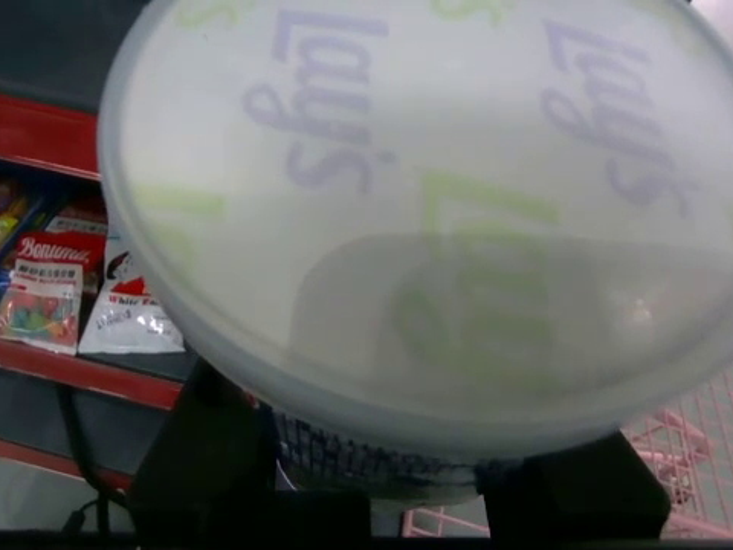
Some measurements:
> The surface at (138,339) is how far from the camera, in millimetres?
628 mm from the camera.
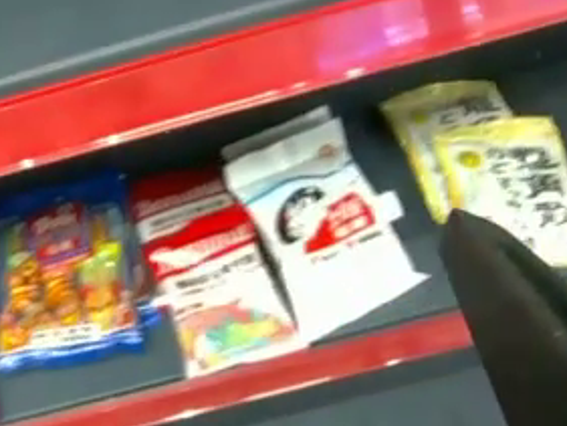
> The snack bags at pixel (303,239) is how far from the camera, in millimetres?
696 mm from the camera.
